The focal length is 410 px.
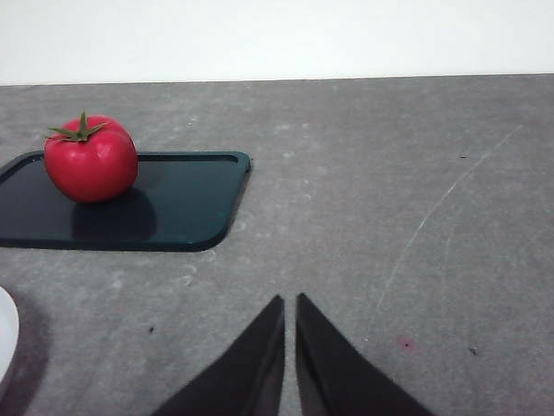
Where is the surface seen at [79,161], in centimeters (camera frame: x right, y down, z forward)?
(-16.6, -3.9, 35.2)

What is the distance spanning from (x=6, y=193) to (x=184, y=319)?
0.269 metres

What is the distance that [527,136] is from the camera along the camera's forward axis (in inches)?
18.24

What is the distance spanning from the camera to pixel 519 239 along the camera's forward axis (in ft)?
1.036

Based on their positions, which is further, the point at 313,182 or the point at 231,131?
the point at 231,131

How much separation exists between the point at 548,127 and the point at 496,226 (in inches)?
9.25

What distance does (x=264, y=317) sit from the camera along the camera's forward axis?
106 millimetres

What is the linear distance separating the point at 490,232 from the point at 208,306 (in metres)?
0.227

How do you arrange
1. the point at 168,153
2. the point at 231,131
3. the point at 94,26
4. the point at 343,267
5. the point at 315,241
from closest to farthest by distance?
the point at 343,267 → the point at 315,241 → the point at 168,153 → the point at 231,131 → the point at 94,26

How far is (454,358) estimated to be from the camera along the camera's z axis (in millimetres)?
234

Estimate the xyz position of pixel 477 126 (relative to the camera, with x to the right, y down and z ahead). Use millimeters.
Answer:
(243, -99, 493)

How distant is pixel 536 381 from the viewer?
218 millimetres

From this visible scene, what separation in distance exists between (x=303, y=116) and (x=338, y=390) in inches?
19.85

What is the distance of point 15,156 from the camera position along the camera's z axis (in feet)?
1.631

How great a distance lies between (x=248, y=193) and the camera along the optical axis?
39.7 cm

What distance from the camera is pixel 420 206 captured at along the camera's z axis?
36.1 centimetres

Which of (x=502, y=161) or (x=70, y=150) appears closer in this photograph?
(x=70, y=150)

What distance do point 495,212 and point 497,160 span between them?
0.101m

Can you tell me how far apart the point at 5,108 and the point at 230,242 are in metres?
0.523

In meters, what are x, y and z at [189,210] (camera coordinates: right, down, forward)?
(-0.078, 0.002, 0.373)

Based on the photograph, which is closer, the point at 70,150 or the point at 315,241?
the point at 315,241

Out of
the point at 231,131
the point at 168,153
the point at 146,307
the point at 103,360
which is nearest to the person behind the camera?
the point at 103,360

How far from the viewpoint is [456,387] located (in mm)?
219
